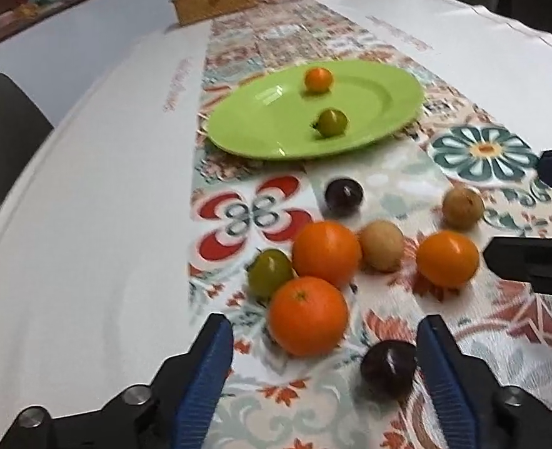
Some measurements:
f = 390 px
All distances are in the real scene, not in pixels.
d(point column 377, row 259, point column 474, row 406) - 145 mm
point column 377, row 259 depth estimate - 210 mm
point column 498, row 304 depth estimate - 181 mm
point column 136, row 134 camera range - 466 mm
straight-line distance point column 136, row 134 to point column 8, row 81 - 926 mm
